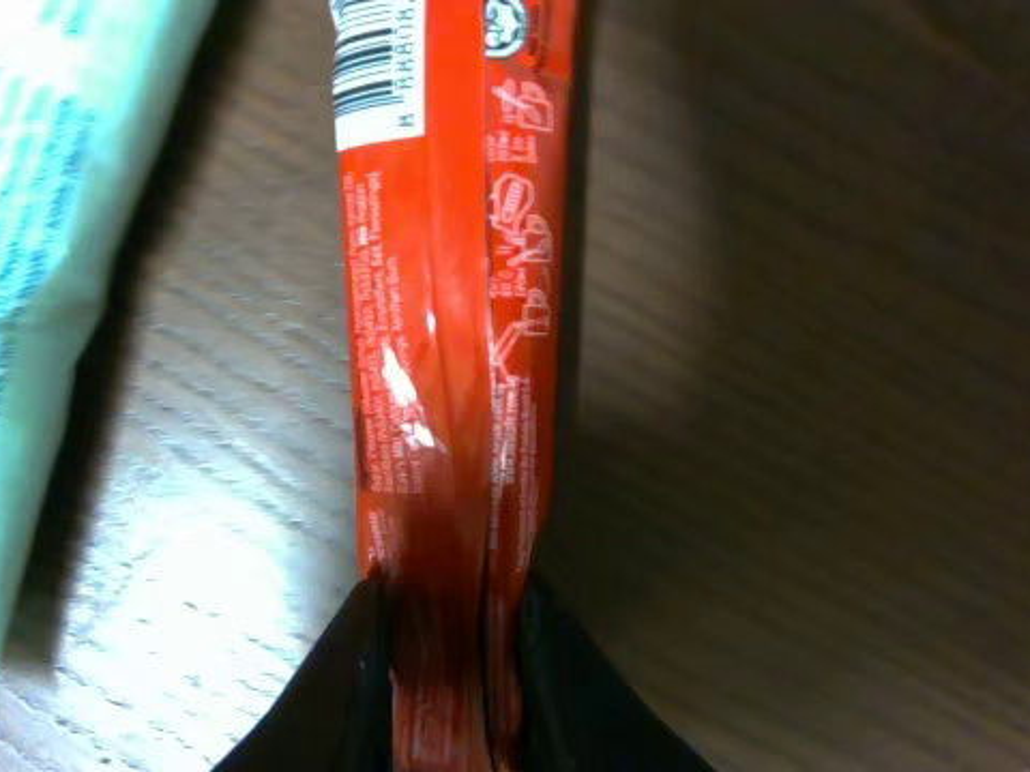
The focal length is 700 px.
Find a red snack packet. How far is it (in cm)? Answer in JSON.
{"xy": [453, 65], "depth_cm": 7.9}
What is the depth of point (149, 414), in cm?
9.8
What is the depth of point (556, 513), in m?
0.097
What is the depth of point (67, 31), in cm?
7.3
